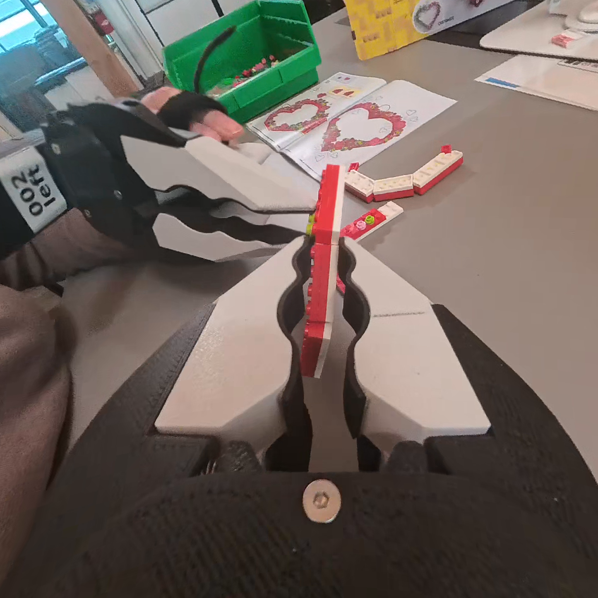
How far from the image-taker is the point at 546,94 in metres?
0.267

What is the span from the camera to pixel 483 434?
63mm

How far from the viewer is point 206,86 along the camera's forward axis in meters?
0.678

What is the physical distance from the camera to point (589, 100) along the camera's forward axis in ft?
0.794

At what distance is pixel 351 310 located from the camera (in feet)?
0.350

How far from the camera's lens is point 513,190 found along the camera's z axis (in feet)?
0.727

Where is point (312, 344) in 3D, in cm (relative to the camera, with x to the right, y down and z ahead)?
(0.6, 1.6, 12.8)

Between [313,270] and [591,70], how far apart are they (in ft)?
1.140

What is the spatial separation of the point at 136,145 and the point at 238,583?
0.177 meters

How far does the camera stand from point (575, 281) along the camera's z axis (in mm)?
170

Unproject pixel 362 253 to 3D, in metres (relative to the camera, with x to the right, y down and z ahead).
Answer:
(0.024, -0.017, 0.117)

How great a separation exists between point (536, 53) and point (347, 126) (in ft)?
0.689

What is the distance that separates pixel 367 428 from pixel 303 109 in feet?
1.561

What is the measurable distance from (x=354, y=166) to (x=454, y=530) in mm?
304

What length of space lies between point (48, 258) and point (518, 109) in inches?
19.18

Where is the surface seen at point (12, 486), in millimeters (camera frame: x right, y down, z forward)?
(-158, 103, 213)

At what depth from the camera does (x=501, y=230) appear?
207 mm

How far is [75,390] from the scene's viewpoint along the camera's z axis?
0.926ft
